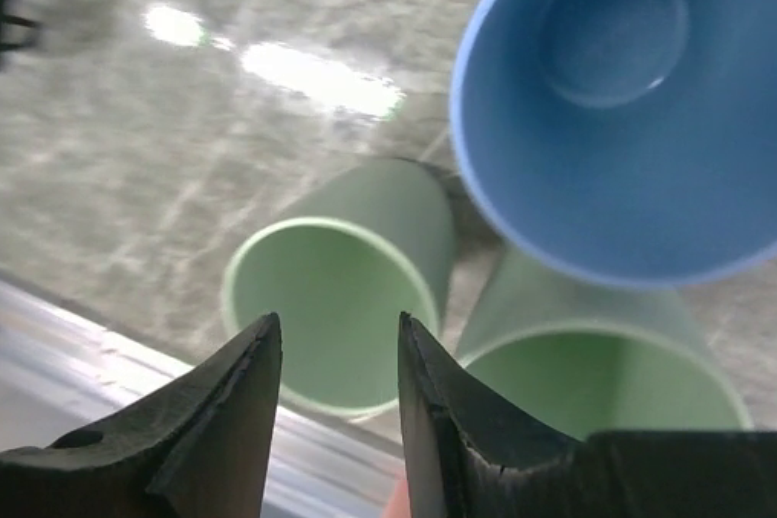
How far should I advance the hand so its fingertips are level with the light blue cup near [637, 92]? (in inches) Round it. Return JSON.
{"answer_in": 5}
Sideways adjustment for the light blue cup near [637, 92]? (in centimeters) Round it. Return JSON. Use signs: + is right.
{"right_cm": 12}
